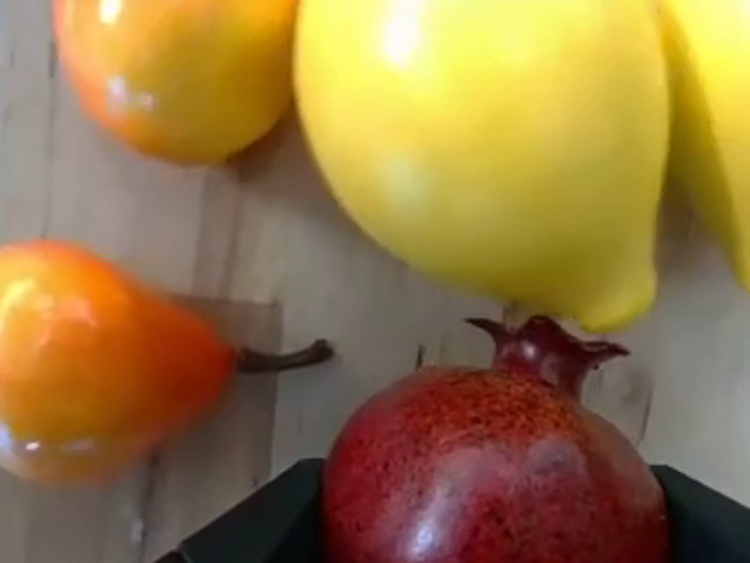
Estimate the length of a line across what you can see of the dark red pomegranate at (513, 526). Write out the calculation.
Physical span ≈ 4.2 cm
Endpoints: (320, 539), (664, 516)
Span in pixels = √((664 − 320)² + (539 − 516)²) = 345 px
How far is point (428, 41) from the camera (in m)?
0.069
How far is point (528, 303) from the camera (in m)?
0.088
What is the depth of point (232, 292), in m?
0.112
